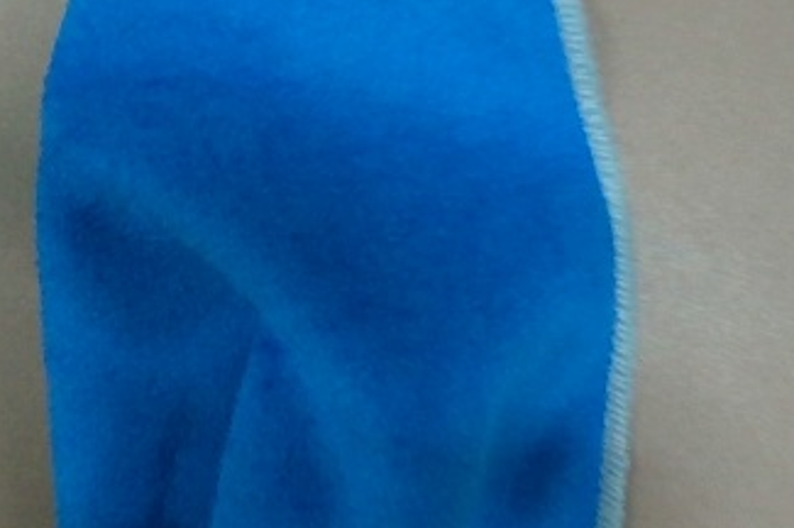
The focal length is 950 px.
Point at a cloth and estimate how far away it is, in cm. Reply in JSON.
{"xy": [331, 245], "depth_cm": 20.6}
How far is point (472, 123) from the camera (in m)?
0.229
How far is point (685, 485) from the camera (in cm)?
24.1
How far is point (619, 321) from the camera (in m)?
0.235
